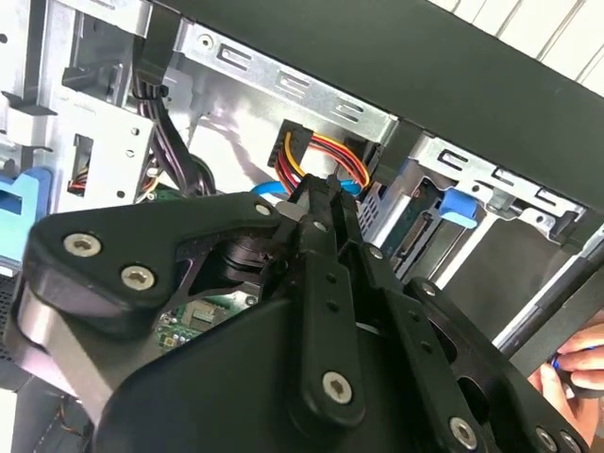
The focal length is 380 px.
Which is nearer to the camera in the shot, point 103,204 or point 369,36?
point 369,36

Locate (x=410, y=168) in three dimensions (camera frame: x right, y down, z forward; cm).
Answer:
(5.6, -2.9, 19.2)

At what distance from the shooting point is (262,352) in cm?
7.1

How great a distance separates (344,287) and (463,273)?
215 mm

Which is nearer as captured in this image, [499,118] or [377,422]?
[377,422]

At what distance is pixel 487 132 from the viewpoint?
13.9 centimetres

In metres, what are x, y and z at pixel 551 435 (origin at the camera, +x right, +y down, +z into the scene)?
(0.054, 0.045, 0.079)

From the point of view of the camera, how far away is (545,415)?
8.4cm

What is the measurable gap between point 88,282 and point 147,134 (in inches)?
4.09

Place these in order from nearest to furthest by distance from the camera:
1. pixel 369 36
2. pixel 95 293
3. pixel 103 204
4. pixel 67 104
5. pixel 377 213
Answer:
1. pixel 95 293
2. pixel 369 36
3. pixel 67 104
4. pixel 103 204
5. pixel 377 213

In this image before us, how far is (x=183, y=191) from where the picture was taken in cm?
22.4

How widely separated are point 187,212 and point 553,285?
174mm

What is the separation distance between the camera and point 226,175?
33.2cm

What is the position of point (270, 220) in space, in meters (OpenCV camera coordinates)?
(-0.009, -0.001, 0.112)

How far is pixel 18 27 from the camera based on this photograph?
5.27 inches

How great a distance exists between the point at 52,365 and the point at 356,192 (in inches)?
7.54

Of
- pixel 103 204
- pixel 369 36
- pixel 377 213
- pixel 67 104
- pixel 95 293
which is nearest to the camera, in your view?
pixel 95 293

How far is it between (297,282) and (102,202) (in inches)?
4.70

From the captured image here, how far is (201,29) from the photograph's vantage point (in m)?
0.127

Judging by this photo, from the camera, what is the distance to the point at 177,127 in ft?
0.826

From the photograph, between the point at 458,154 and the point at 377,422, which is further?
the point at 458,154

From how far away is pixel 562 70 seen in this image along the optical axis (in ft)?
0.956

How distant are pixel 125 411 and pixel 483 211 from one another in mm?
169
